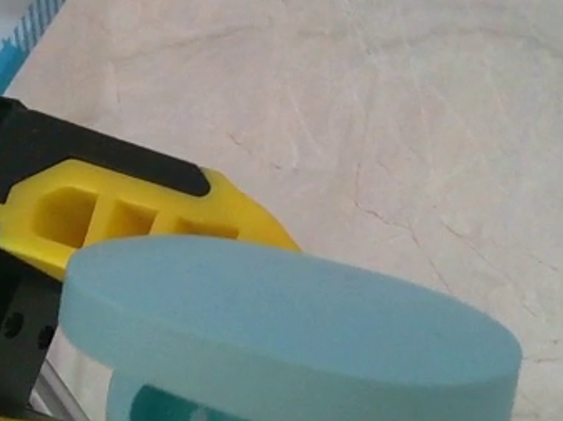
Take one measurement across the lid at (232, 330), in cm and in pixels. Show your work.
Real size ≈ 5.3 cm
Edge pixels: (63, 291), (514, 396)
Apparent size = sqrt((514 - 63)^2 + (396 - 291)^2) = 463 px
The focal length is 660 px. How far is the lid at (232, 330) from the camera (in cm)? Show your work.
Depth = focal length * real size / apparent size = 660 * 5.3 / 463 = 7.6 cm
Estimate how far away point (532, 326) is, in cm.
31.9
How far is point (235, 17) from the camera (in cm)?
45.8
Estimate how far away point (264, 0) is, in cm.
44.9
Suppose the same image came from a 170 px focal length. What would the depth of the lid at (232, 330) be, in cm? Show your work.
Depth = focal length * real size / apparent size = 170 * 5.3 / 463 = 1.9 cm
